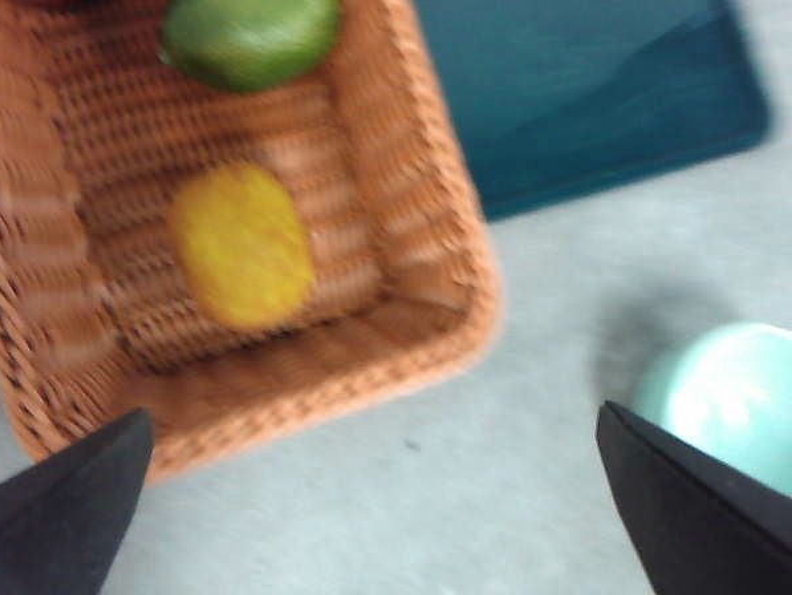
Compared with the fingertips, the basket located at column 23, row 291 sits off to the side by 13 cm left.
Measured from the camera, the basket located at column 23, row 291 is 22 cm away.
